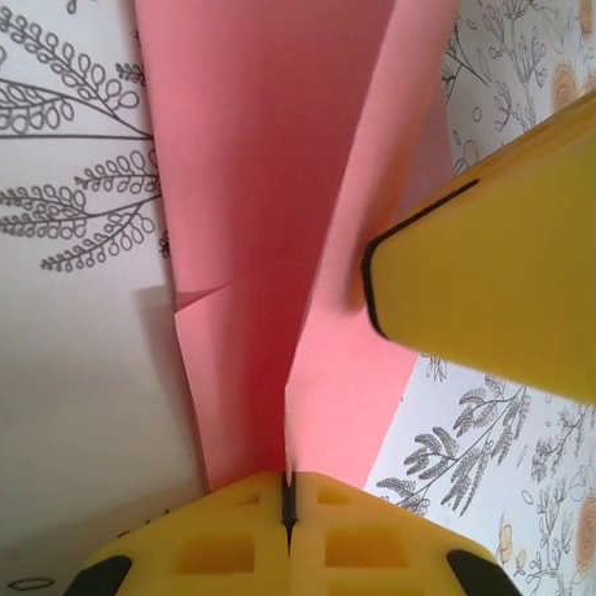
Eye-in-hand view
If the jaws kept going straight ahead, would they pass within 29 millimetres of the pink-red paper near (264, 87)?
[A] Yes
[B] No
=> [B]
